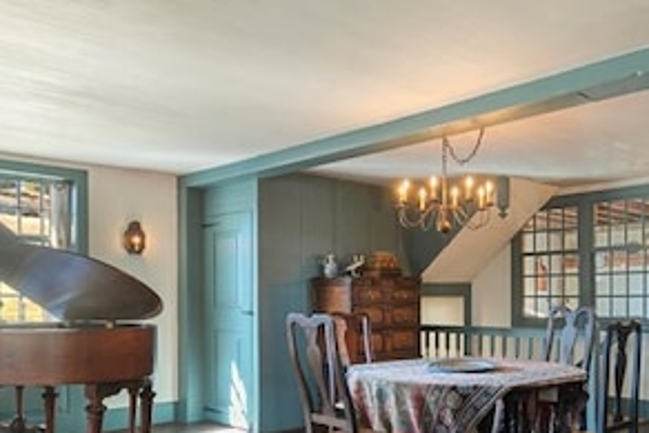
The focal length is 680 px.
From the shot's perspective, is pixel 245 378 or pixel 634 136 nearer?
pixel 634 136

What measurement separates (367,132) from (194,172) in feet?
8.01

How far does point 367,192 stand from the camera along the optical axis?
705 cm

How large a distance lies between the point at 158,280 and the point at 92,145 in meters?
1.57

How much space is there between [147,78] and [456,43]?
5.49 feet

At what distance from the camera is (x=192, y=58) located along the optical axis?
11.5 feet

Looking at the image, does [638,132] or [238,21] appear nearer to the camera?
[238,21]

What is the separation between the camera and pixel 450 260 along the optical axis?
725 centimetres

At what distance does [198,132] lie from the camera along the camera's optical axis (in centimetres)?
497

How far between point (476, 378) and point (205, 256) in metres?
3.97

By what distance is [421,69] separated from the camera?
350 centimetres

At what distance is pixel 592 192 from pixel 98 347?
16.9 ft

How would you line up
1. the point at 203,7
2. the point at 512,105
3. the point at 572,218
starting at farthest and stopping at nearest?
the point at 572,218
the point at 512,105
the point at 203,7

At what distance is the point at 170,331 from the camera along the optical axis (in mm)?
6569

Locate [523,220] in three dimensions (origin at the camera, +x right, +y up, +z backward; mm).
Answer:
(2190, -58, -7298)

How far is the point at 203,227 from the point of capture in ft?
22.4

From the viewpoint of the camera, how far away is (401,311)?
21.2 feet

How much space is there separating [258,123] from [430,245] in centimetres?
302

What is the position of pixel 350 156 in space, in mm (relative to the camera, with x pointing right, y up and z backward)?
(202, 419, -5020)

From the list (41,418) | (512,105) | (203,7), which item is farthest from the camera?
(41,418)

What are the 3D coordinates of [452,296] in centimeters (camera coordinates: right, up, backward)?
(153, -96, -787)

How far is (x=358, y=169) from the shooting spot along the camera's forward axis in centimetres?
638

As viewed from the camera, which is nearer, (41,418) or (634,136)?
(634,136)
